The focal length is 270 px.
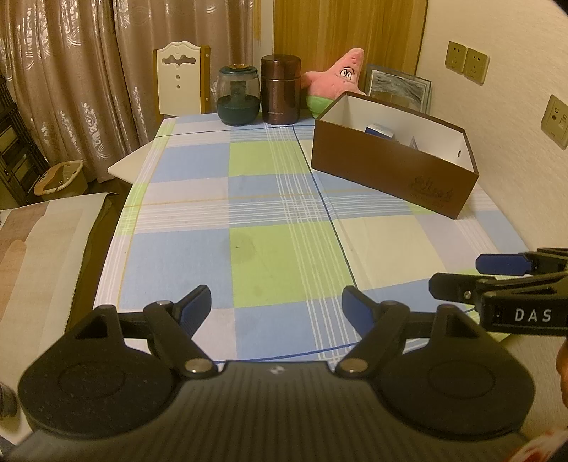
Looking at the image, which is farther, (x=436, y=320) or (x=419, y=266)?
(x=419, y=266)

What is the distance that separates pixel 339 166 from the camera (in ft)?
1.726

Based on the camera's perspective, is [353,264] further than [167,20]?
No

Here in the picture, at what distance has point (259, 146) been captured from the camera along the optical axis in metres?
0.626

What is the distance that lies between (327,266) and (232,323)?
162 millimetres

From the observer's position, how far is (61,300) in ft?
1.885

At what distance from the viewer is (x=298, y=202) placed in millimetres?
488

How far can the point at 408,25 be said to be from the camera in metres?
0.593

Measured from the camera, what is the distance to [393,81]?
690 millimetres

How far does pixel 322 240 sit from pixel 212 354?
24.2cm

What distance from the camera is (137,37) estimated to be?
42.95 inches

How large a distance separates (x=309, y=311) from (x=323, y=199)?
23.4 centimetres

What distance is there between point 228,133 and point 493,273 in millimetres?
654

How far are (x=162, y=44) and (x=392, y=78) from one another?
1265 millimetres

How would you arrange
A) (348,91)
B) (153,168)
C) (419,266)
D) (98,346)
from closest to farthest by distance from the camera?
1. (98,346)
2. (419,266)
3. (153,168)
4. (348,91)

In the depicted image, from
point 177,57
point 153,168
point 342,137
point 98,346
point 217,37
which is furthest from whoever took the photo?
point 217,37

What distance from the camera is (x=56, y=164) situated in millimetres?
1495

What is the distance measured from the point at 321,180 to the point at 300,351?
352mm

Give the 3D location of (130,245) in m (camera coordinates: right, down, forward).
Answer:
(-0.246, 0.032, 0.399)

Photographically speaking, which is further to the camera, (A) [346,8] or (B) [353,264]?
(A) [346,8]

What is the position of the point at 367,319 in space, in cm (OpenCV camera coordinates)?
(3.7, 3.9, 10.0)

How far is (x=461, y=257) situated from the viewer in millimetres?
395

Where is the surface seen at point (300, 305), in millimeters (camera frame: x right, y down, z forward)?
(32, 106, 341)
